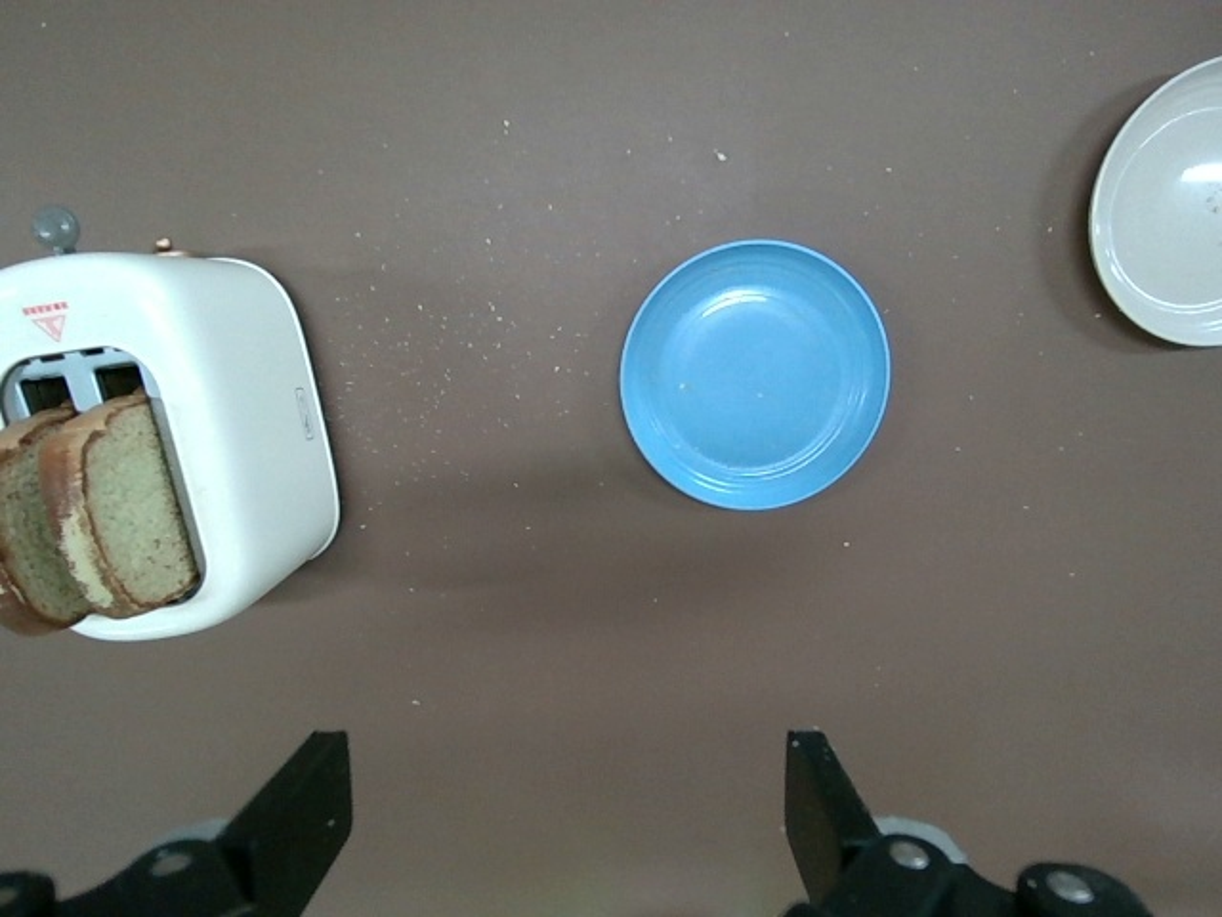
How far would I have to move to get from the white toaster at column 239, row 383 to the blue plate at column 755, row 373 in a straight line? Roughly is fine.
Answer:
About 351 mm.
Tell me: the white toaster at column 239, row 383 or the blue plate at column 755, row 373, which is nearer the camera?
Answer:
The white toaster.
Would the blue plate at column 755, row 373 go between two walls 300 mm apart? (Y/N)
Answer:
Y.
